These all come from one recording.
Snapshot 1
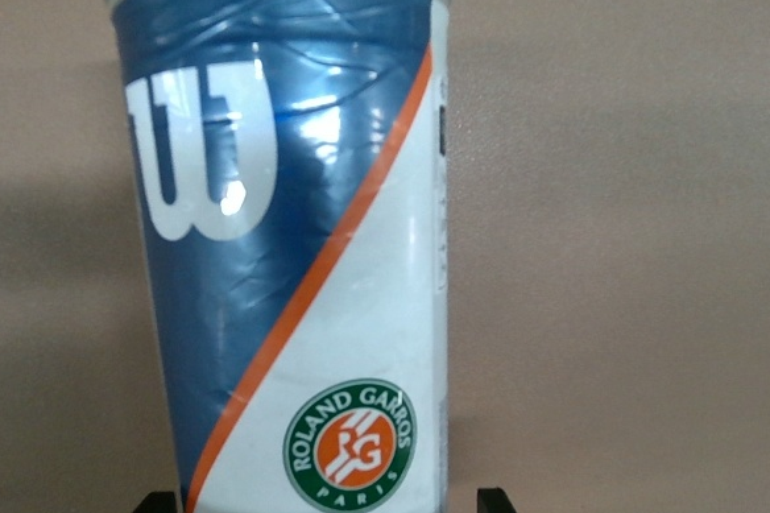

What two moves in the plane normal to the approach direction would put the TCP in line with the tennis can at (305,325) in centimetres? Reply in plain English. Just 0.0 centimetres left and 6.5 centimetres up.
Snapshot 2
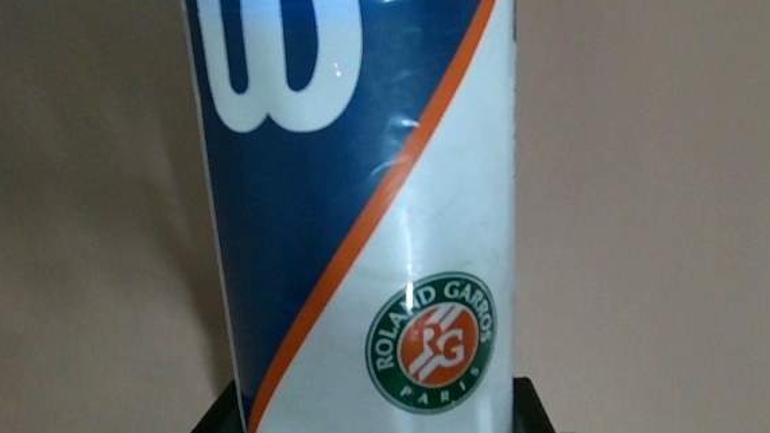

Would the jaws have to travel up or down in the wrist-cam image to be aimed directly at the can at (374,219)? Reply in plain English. Head up to aim at the can at (374,219).
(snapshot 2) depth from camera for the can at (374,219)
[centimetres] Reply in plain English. The can at (374,219) sits about 9.3 centimetres away.
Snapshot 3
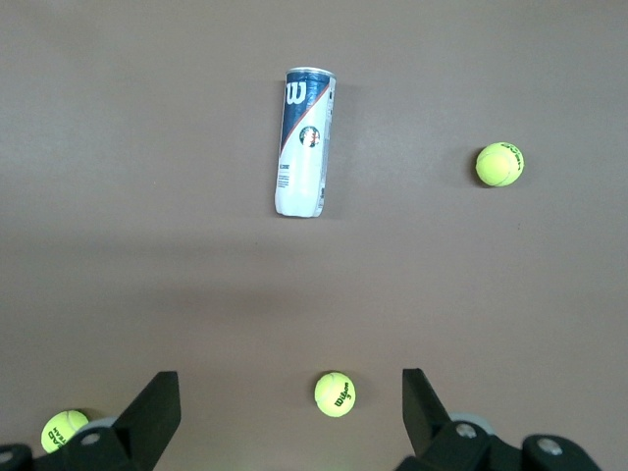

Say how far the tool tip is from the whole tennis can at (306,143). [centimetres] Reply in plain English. The fingertips are 42.5 centimetres from the whole tennis can at (306,143).
